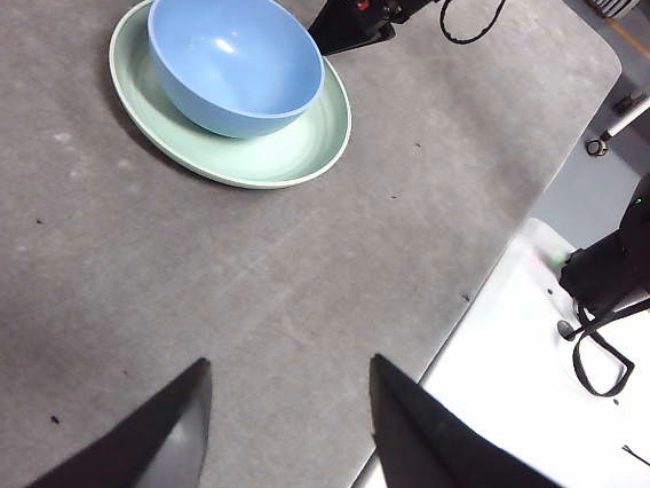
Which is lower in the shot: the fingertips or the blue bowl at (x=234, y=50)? The fingertips
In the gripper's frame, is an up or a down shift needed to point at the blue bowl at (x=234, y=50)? Up
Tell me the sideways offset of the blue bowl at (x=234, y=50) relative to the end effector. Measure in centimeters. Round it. Left: 5cm
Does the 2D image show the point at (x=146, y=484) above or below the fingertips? Below
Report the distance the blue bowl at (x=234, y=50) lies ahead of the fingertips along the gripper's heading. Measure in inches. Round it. 15in
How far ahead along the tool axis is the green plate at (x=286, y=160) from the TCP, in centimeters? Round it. 32cm
